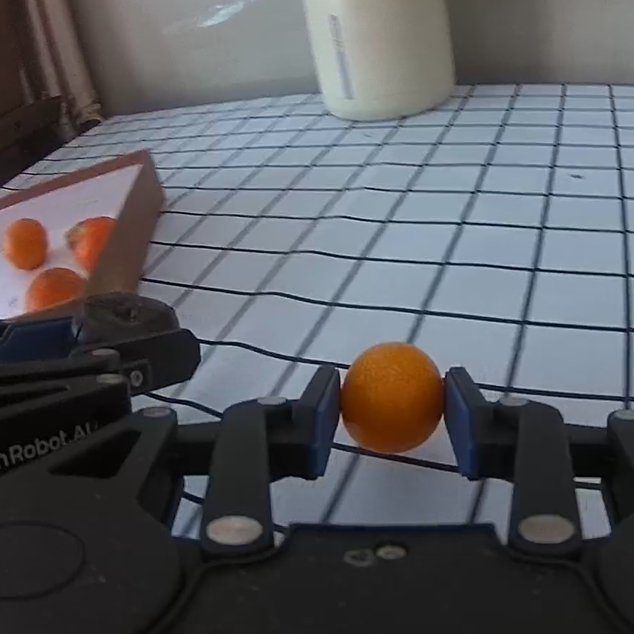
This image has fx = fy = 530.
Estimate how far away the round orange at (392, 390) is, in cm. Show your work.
Real size ≈ 2.9 cm
Edge pixels: (392, 342), (392, 452)
Apparent size = 452 - 342 = 110 px
Depth = focal length × real size / apparent size = 530 × 2.9 / 110 = 14.0 cm
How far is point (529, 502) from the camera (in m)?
0.063
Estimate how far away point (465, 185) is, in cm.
35.0
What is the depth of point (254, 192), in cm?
39.4
